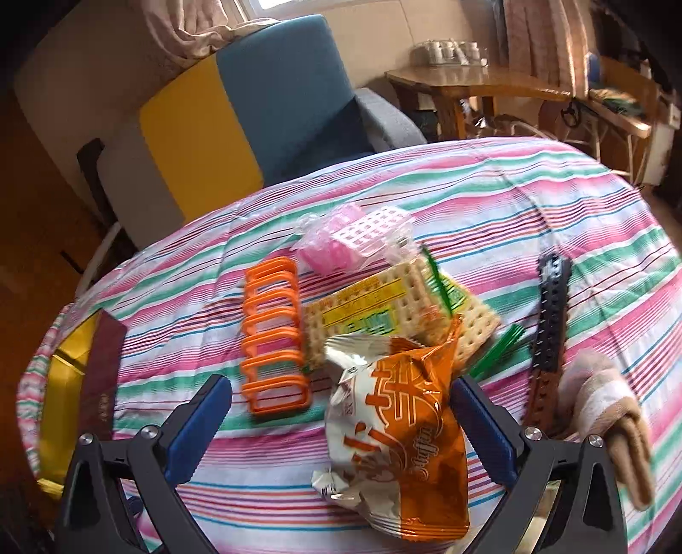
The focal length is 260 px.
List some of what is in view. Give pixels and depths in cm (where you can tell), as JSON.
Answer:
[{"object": "wooden side table", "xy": [490, 85]}, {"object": "cracker packet", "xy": [384, 315], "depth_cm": 15.2}, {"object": "dark brick strip", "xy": [550, 307], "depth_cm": 13.2}, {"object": "rolled beige cloth", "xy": [610, 409]}, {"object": "orange rack", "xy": [275, 328], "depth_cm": 18.7}]

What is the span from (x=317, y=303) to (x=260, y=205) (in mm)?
220

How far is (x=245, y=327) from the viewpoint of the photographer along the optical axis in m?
0.193

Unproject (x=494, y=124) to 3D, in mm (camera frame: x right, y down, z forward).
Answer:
(503, -572, 602)

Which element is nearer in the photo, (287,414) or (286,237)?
(287,414)

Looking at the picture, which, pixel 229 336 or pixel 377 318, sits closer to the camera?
pixel 377 318

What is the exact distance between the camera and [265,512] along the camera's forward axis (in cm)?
12.5

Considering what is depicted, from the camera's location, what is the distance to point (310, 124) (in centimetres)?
68.4

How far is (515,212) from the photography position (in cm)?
20.3

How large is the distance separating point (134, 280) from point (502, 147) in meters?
0.612

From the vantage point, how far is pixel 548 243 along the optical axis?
0.175 meters

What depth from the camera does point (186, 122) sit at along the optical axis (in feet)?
2.057

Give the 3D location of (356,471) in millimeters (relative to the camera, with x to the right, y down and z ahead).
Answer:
(7, 78, 101)

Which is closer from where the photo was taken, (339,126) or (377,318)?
(377,318)

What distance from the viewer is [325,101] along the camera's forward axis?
63.3 centimetres

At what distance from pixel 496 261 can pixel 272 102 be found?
0.801m

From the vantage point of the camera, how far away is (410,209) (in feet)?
0.796

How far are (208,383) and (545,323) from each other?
0.191m
